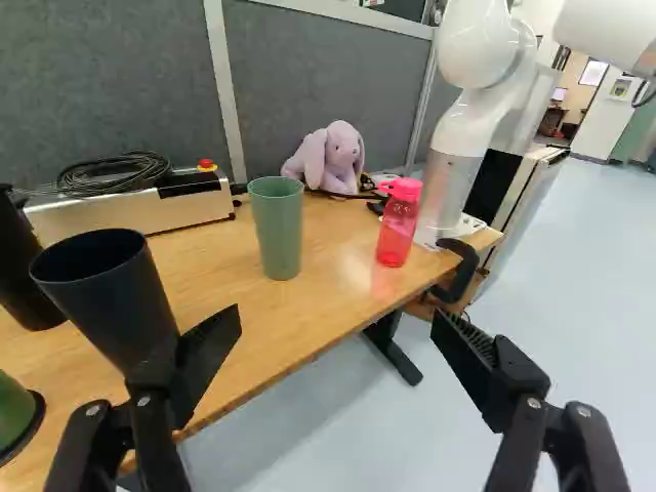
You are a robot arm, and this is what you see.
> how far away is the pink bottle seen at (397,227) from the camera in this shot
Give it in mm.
Roughly 453 millimetres from the viewpoint.
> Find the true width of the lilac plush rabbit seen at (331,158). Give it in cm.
Somewhere near 21.4 centimetres.
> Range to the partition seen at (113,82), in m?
The depth is 0.505 metres.
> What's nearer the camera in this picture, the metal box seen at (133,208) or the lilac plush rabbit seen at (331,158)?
The metal box sits closer.
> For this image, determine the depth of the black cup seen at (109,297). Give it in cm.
Approximately 20.8 centimetres.
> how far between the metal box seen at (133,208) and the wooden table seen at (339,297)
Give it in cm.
I'd say 43.6 centimetres.
